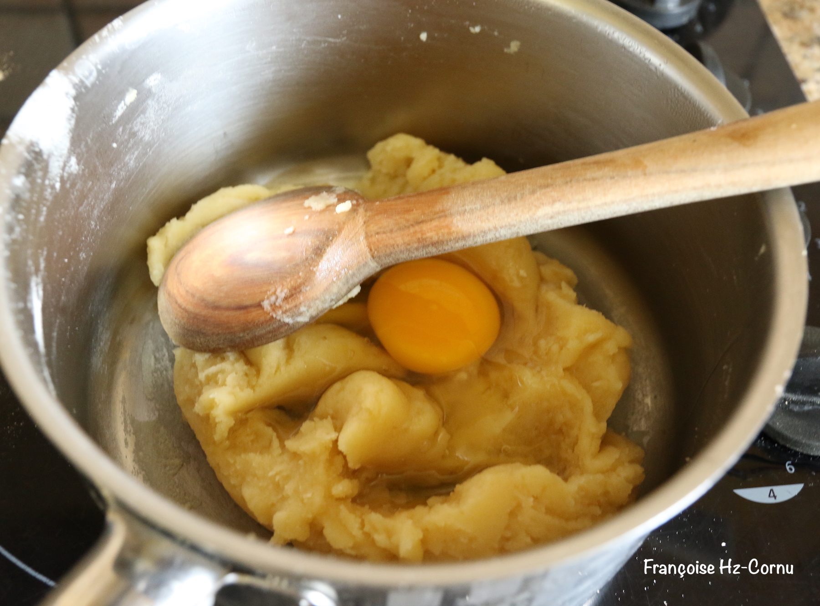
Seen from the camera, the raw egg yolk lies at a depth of 25.4 centimetres.
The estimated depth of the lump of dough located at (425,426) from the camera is 24.1 centimetres.
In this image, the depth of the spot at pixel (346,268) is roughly 23.3 centimetres.
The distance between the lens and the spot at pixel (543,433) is 24.8 centimetres.
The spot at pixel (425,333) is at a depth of 25.3 centimetres.
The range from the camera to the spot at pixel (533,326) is 25.8 centimetres.
